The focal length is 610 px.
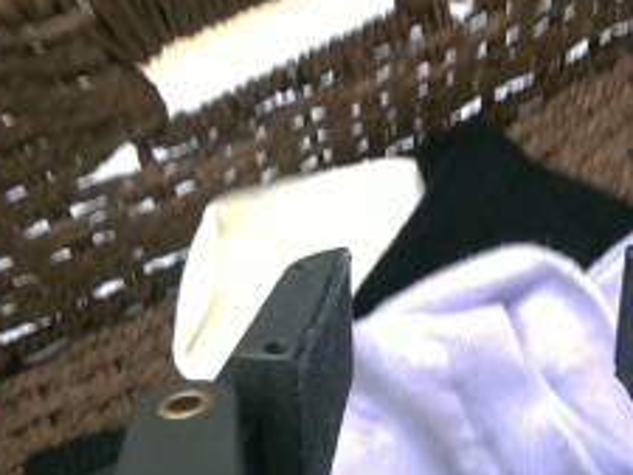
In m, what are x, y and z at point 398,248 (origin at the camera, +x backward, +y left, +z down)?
(-0.174, -0.024, 0.003)

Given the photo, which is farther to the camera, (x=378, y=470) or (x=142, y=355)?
(x=142, y=355)

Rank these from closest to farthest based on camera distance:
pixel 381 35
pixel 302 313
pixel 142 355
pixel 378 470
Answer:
pixel 302 313 → pixel 378 470 → pixel 381 35 → pixel 142 355

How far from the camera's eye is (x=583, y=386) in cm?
13.9

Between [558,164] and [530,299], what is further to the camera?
[558,164]

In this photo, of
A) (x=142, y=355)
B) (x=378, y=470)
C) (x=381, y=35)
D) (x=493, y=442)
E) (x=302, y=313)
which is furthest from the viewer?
(x=142, y=355)

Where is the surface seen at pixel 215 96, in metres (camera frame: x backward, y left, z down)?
(-0.187, 0.028, -0.041)

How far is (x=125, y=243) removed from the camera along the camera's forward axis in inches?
8.22

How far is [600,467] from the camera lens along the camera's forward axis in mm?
115

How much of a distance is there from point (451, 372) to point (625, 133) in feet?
0.457

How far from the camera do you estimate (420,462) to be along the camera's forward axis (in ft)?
0.483

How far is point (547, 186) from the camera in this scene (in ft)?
0.555

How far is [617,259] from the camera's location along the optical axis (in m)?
0.148

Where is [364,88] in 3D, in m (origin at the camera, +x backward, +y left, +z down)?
(-0.201, -0.016, -0.048)

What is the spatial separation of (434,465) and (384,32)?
12.9cm

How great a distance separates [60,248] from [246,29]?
87mm

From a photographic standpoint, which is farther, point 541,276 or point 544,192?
point 544,192

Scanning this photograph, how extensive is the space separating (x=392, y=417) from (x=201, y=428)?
0.306 ft

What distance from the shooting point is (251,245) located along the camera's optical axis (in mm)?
207

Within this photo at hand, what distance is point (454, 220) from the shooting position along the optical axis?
170 mm

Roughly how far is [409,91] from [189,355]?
0.368 feet

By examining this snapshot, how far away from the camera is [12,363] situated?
0.745 feet

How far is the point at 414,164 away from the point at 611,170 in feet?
0.243
